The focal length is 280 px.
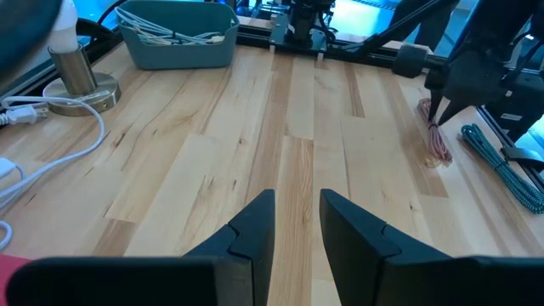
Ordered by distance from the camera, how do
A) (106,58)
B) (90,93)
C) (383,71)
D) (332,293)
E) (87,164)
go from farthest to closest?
(383,71) > (106,58) > (90,93) > (87,164) > (332,293)

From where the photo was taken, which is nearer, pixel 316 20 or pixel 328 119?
pixel 328 119

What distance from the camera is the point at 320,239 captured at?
0.995ft

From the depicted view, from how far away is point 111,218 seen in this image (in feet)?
0.972

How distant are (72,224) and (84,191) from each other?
0.044 m

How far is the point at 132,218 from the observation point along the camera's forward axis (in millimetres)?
299

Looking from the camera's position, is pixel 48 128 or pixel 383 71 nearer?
pixel 48 128

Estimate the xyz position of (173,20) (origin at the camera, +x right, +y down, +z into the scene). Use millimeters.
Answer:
(-212, -285, 579)

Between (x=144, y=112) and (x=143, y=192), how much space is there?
0.562 ft

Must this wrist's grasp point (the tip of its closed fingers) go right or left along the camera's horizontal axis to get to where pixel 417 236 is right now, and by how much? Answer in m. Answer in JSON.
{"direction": "right", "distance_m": 0.161}

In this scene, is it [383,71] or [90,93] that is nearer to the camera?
[90,93]

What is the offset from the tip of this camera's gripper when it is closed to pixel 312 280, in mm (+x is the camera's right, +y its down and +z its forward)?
(27, 104, 158)

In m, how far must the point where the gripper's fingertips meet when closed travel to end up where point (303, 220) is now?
0.220

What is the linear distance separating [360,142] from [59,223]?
41.2 centimetres

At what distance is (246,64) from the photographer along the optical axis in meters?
0.615

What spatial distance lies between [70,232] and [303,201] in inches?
10.06

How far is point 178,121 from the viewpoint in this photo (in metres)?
0.434

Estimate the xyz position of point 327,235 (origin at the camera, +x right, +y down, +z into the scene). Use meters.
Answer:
(0.018, 0.028, 0.094)

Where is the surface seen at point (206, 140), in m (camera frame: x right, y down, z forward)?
(-0.099, -0.022, 0.406)

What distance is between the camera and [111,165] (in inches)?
13.86

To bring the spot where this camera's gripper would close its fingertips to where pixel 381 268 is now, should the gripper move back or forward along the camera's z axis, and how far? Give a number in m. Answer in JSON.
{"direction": "back", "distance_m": 0.051}

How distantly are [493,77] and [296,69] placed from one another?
388 mm

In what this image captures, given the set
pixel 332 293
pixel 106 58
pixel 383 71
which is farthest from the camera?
pixel 383 71

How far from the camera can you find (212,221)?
0.307 m

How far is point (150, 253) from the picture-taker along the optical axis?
0.273m

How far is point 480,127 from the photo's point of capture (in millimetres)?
523

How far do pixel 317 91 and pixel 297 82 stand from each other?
0.164ft
